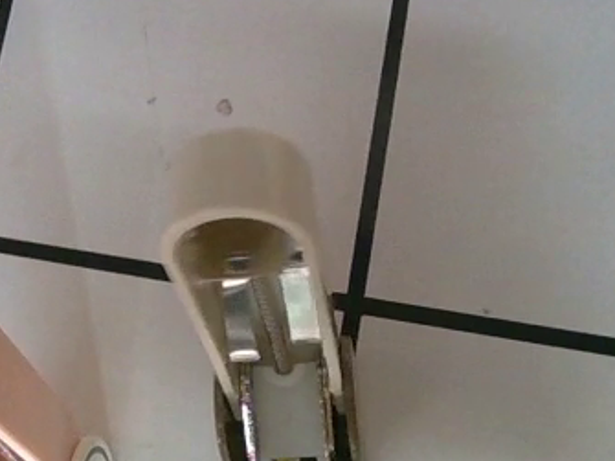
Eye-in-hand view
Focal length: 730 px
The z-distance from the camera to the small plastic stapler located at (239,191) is 3.8 inches.
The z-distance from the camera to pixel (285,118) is 6.8 inches.
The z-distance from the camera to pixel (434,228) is 6.5 inches.
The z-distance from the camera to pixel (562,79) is 6.7 inches.
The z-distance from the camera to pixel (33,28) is 7.1 inches.
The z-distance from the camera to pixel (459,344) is 6.4 inches.
